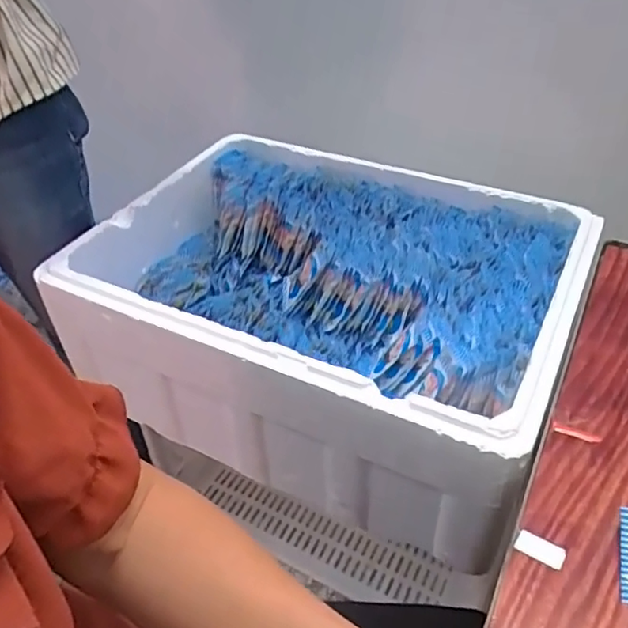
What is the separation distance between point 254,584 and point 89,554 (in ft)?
0.328

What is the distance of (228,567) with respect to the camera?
0.323 m

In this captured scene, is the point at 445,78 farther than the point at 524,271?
No

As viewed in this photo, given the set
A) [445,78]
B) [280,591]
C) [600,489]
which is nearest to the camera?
[280,591]

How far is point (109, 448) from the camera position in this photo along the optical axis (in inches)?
12.79

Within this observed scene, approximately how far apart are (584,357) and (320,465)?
28.6 centimetres

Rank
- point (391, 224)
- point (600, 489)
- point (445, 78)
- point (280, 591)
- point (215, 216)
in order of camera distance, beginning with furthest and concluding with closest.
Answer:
point (215, 216) > point (391, 224) > point (445, 78) > point (600, 489) > point (280, 591)

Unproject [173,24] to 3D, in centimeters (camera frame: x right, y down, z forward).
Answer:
(-25.1, -51.7, 105.6)

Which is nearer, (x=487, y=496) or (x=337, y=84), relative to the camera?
(x=487, y=496)

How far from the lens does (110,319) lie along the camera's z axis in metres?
0.652

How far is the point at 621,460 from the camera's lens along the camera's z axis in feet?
1.576

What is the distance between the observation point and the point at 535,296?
64.4 cm

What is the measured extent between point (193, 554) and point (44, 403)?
0.380 ft

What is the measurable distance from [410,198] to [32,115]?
485mm

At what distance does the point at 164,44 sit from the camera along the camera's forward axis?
105.4 cm

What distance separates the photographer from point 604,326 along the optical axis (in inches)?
23.95

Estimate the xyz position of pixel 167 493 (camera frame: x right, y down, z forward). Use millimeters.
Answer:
(-90, 109, 361)

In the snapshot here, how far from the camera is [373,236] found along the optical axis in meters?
0.780

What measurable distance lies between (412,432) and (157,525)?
10.02 inches

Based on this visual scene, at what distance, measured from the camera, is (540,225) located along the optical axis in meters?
0.762

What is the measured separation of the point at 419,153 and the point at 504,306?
0.772 feet

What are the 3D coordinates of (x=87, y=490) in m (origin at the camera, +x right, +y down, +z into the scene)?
(-0.120, 0.093, 0.312)

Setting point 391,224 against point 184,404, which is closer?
point 184,404
